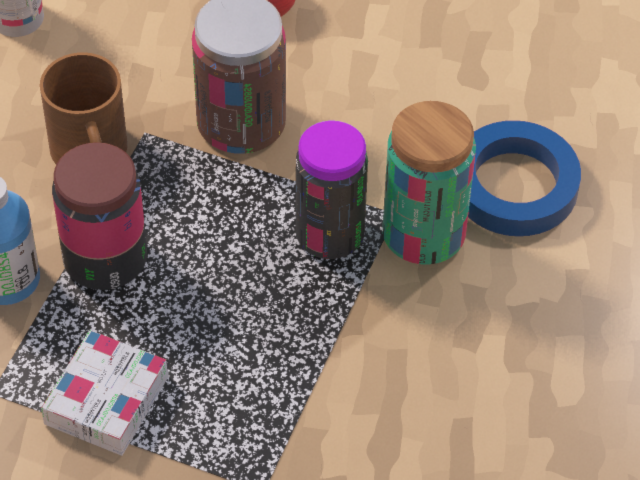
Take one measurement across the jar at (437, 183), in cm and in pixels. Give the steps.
Actual size ≈ 7.1 cm
Opposite edges: (386, 177), (470, 187)
Size in pixels = √((470 - 386)² + (187 - 177)²) = 85 px
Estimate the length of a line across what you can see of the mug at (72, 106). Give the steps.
Actual size ≈ 7.0 cm
Opposite edges: (44, 111), (122, 99)
Size in pixels = √((122 - 44)² + (111 - 99)²) = 79 px
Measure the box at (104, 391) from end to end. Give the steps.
Actual size ≈ 9.0 cm
Opposite edges: (78, 437), (131, 346)
Size in pixels = √((131 - 78)² + (437 - 346)²) = 105 px
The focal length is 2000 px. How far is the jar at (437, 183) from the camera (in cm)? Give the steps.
Distance from the camera = focal length × actual size / size in pixels = 2000 × 7.1 / 85 = 167.1 cm
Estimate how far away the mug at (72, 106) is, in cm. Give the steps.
Distance from the camera = focal length × actual size / size in pixels = 2000 × 7.0 / 79 = 177.2 cm
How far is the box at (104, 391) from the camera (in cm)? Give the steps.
Distance from the camera = focal length × actual size / size in pixels = 2000 × 9.0 / 105 = 171.4 cm
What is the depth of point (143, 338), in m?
1.726
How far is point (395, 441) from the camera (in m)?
1.669
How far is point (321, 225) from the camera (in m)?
1.733
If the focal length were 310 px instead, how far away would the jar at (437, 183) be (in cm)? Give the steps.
Distance from the camera = focal length × actual size / size in pixels = 310 × 7.1 / 85 = 25.9 cm
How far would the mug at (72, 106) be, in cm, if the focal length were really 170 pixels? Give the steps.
Distance from the camera = focal length × actual size / size in pixels = 170 × 7.0 / 79 = 15.1 cm
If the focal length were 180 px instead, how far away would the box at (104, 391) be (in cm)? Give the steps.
Distance from the camera = focal length × actual size / size in pixels = 180 × 9.0 / 105 = 15.4 cm
